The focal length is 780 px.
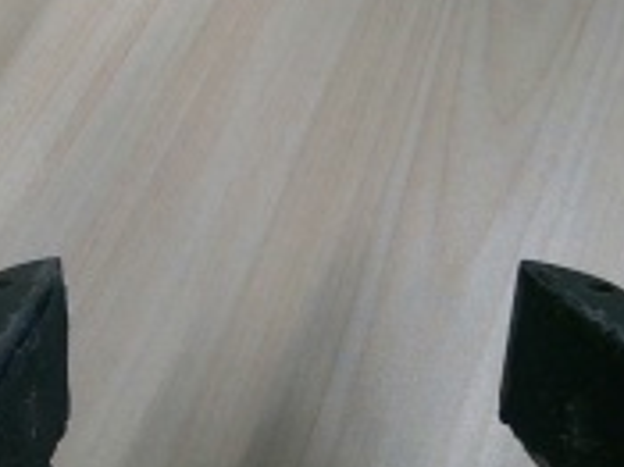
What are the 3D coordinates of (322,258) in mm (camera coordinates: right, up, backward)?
(2, -5, -154)

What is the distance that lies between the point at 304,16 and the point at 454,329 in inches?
3.06

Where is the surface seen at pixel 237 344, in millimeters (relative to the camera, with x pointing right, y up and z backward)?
(-14, -21, -143)

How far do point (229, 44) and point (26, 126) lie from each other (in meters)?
0.05

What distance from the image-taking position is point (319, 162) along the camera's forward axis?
163 millimetres

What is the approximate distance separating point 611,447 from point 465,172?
103 millimetres

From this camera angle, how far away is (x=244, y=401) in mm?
139

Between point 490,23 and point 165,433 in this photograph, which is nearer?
point 165,433

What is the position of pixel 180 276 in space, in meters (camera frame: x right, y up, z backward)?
(-0.025, -0.008, -0.146)

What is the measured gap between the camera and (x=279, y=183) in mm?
159

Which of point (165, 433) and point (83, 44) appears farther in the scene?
point (83, 44)

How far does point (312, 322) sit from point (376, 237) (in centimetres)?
2.3

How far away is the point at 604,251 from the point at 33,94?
122mm

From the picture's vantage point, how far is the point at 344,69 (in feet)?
0.57

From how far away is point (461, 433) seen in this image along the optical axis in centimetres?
14.5

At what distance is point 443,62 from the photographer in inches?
7.10

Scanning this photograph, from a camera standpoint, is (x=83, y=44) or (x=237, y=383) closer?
(x=237, y=383)

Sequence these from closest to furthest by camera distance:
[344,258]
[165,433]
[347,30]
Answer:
[165,433] → [344,258] → [347,30]

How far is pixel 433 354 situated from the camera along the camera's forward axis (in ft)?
0.49

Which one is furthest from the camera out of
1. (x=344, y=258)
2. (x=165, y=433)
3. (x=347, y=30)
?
(x=347, y=30)

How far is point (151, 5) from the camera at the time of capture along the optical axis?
17.1 centimetres

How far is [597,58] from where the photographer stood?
190 millimetres
